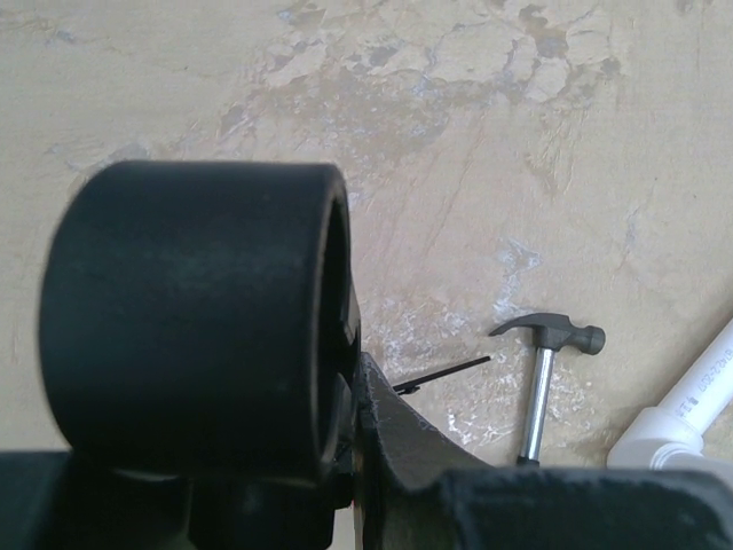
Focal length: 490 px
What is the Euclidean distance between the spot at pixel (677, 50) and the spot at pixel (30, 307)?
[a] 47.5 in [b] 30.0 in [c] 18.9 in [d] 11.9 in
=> c
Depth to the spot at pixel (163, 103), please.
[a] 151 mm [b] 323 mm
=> b
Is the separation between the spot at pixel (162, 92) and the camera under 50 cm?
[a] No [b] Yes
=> b
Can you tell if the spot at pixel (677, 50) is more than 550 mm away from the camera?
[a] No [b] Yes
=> a
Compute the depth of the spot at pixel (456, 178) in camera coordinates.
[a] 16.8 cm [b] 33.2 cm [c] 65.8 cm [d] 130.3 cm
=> b
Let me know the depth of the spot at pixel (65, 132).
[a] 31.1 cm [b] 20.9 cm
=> a
